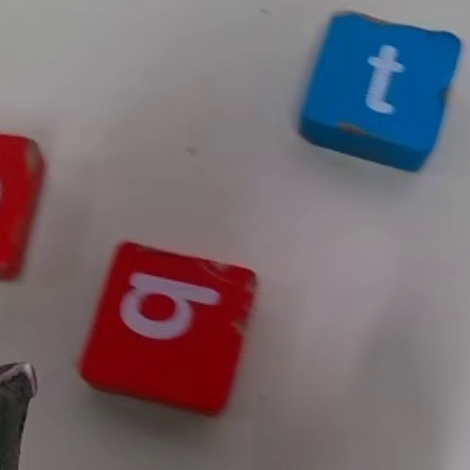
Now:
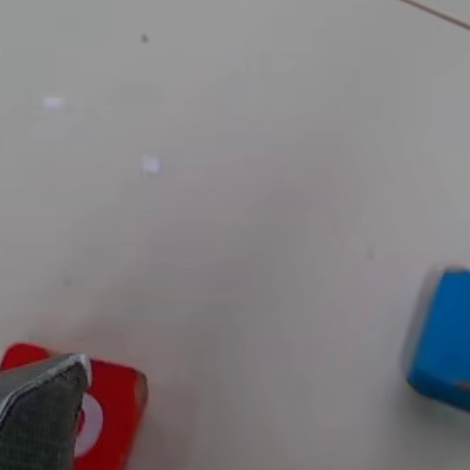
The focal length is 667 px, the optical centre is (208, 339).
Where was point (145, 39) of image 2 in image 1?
out of view
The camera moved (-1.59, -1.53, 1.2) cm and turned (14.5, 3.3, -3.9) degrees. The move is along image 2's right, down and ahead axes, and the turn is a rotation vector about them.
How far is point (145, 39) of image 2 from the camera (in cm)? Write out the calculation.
In image 1: out of view, so can't triangulate
Depth ≈ 20.5 cm
